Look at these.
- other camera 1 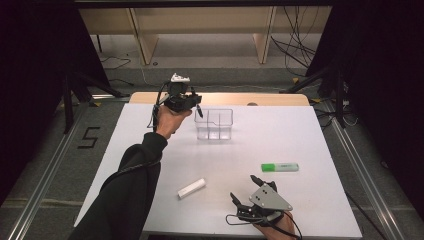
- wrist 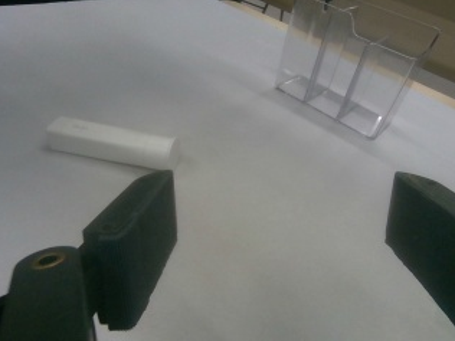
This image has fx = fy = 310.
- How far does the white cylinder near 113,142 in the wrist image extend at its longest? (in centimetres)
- 9.2cm
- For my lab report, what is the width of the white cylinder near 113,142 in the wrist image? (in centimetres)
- 2.4cm
